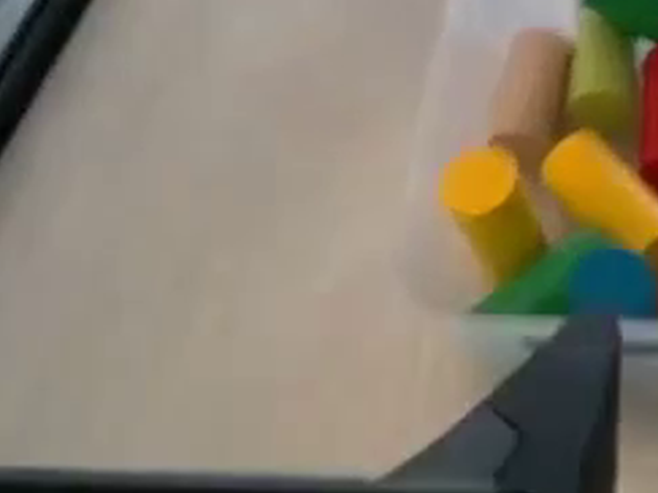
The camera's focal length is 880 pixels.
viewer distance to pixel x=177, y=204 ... 45.2 cm
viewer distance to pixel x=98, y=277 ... 44.6 cm
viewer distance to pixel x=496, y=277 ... 33.8 cm
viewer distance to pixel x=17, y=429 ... 41.8 cm
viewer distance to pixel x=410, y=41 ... 45.4 cm
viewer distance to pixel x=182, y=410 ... 39.2 cm
